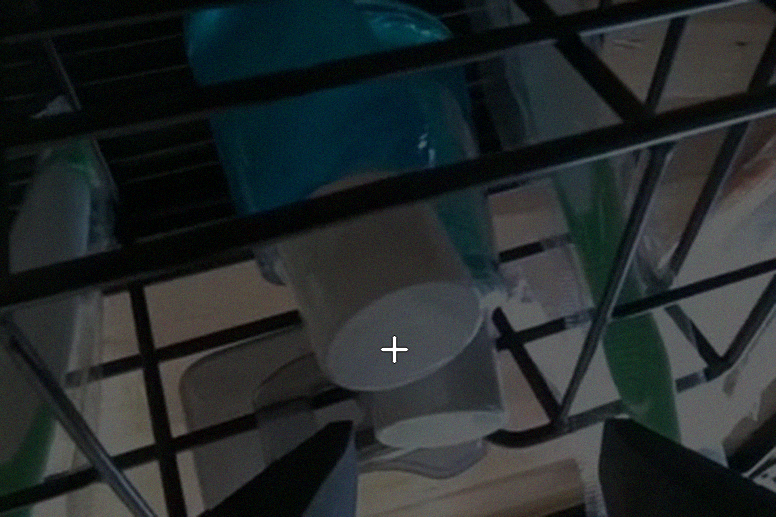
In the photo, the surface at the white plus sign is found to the left of the gripper.
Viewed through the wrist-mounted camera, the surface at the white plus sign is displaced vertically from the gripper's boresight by 2 centimeters up.
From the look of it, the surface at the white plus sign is 9 centimeters from the camera.
